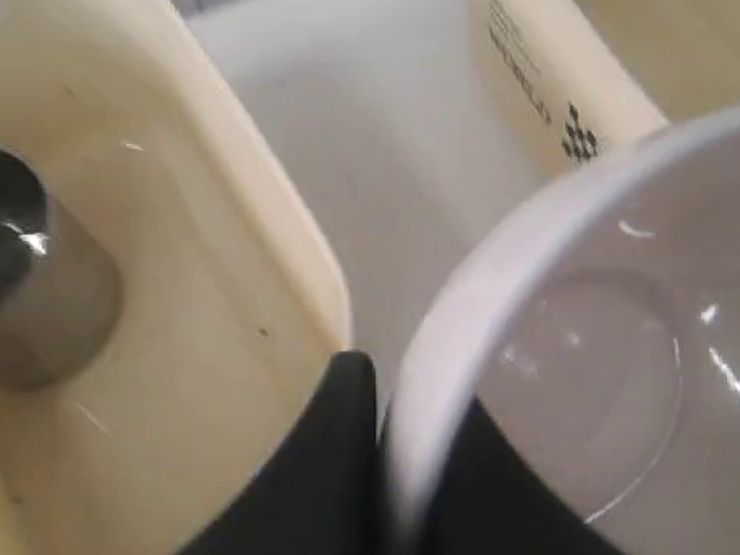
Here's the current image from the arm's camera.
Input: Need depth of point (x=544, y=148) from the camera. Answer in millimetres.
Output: around 365 millimetres
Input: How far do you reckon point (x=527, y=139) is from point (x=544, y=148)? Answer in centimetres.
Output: around 2.3 centimetres
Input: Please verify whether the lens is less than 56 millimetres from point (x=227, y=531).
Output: no
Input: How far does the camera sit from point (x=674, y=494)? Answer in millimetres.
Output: around 156 millimetres
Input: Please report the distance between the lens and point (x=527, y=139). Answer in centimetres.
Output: around 38.6 centimetres
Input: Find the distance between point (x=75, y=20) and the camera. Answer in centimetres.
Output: around 33.6 centimetres
